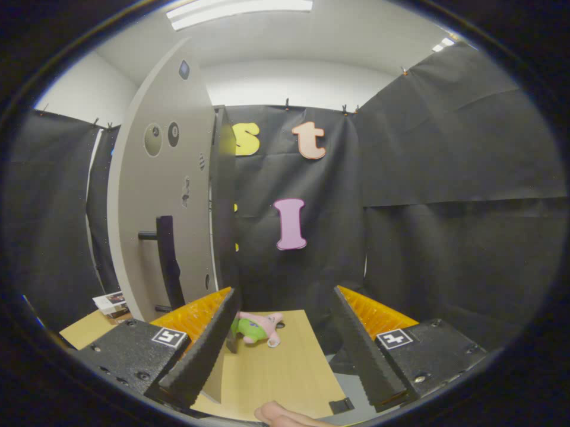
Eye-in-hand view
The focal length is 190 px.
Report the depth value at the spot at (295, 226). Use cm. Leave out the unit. 104.0
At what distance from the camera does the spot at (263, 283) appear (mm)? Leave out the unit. 1025
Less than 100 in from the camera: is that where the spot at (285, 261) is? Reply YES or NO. YES
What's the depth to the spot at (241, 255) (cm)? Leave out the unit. 101.8
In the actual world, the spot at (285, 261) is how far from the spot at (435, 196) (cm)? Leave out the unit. 84.1
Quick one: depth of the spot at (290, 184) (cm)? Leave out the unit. 106.3
